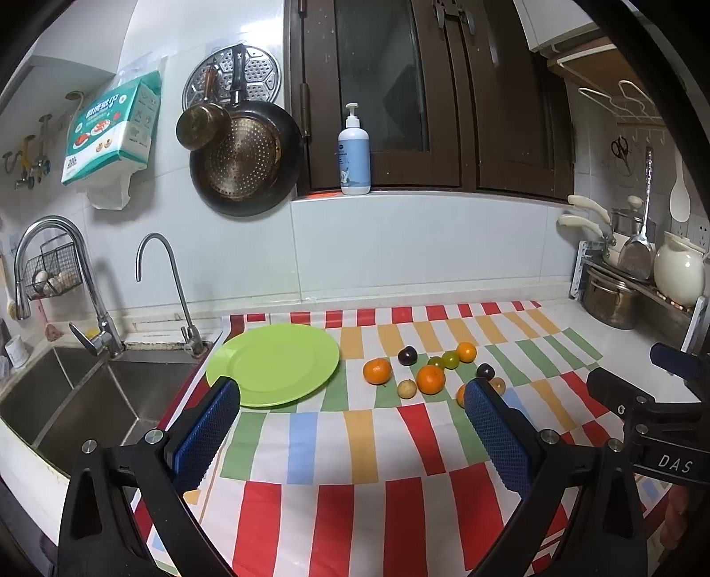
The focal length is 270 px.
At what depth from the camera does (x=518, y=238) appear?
536 millimetres

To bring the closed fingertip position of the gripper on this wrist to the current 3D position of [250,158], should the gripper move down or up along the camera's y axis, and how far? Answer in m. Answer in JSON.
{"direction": "up", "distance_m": 0.281}

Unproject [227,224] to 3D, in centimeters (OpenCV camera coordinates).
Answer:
(-24.6, -15.2, 48.8)

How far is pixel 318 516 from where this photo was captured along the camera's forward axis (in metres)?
0.198

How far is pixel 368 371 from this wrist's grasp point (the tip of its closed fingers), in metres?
0.250

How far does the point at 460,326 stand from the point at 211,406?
50.1 centimetres

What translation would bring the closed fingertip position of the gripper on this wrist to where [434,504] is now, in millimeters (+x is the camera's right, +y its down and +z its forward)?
(80, 161, 70)

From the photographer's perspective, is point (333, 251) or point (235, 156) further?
point (333, 251)

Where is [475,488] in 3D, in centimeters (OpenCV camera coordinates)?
(12.5, 18.9, 20.8)

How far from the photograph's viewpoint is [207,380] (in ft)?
1.289

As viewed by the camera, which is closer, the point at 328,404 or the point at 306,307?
the point at 328,404

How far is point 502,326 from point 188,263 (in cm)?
67.8

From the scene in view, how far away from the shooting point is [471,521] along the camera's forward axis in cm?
17.3

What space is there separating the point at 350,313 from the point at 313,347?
0.130 m

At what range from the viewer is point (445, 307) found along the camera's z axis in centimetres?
56.4

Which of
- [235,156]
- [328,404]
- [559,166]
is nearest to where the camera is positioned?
[328,404]

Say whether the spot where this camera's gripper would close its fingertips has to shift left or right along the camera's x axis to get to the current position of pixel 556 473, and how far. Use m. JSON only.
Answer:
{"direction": "right", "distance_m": 0.054}

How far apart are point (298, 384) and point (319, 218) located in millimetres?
304

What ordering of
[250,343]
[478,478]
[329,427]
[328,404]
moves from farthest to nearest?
[250,343] > [328,404] > [329,427] > [478,478]

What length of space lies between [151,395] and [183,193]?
40.3 centimetres

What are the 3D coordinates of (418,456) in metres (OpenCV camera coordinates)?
(0.073, 0.170, 0.258)

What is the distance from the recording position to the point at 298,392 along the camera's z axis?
1.140ft

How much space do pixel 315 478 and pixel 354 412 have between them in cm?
10.8

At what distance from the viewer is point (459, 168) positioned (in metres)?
0.535

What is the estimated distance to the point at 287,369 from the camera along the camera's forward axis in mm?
413

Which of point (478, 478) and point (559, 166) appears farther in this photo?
point (559, 166)

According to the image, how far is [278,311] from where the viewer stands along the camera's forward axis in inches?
21.78
